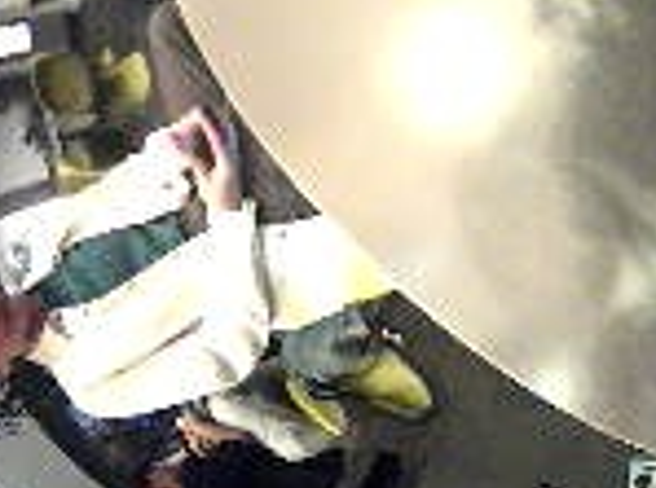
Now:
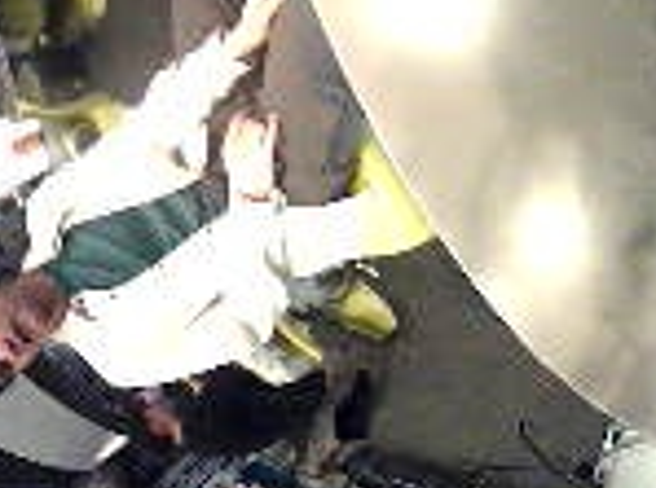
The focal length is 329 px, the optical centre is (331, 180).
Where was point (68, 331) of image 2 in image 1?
[47, 351]
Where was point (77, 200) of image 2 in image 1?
[76, 220]
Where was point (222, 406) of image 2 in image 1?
[232, 479]
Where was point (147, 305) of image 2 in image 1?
[118, 324]
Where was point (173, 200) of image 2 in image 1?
[159, 226]
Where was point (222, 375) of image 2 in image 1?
[234, 449]
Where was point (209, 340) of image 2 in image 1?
[178, 373]
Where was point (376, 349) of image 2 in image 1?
[406, 428]
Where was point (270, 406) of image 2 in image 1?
[280, 480]
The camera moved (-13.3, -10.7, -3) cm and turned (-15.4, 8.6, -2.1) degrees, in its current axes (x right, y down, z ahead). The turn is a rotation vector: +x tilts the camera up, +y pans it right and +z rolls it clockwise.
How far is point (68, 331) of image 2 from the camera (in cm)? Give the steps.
Same point in image 1: (47, 351)
Lens distortion: too large to triangulate
Estimated depth ≈ 48.7 cm
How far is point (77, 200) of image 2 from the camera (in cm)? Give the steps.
Same point in image 1: (76, 220)
Lens distortion: too large to triangulate
Estimated depth ≈ 51.6 cm
